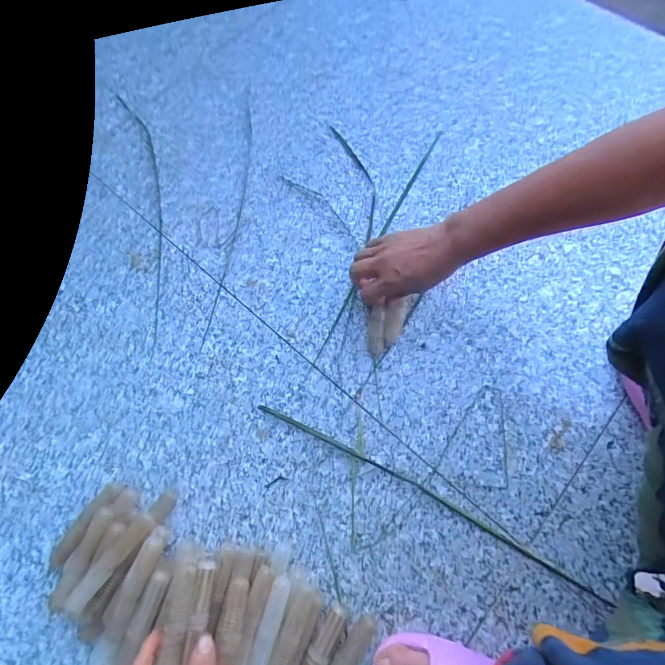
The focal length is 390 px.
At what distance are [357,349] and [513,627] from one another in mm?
318

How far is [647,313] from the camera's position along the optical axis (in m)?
0.21

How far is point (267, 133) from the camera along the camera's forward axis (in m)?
0.59

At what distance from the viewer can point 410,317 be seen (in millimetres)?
492

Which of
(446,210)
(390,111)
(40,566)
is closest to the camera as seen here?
(40,566)

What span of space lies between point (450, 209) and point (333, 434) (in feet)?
1.15

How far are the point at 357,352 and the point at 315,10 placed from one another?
0.58 m

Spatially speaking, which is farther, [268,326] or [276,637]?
[268,326]

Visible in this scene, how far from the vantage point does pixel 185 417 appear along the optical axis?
45.8 cm

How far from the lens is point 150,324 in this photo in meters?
0.50

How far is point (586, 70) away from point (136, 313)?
817mm

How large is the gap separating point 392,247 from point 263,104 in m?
0.37

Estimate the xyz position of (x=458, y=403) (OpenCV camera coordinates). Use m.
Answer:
(0.149, 0.083, 0.454)

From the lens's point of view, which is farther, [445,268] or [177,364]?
[177,364]

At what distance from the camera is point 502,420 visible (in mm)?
446

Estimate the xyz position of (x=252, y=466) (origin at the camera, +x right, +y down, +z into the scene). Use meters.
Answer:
(-0.091, 0.151, 0.437)

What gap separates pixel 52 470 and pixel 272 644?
30.9 centimetres

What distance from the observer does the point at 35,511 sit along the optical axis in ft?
1.41

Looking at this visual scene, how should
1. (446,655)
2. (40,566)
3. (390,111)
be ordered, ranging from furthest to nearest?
(390,111) > (40,566) > (446,655)

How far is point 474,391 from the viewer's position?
1.502 feet

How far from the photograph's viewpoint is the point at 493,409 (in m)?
0.45

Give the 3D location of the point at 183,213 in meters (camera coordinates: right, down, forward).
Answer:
(-0.213, -0.171, 0.554)
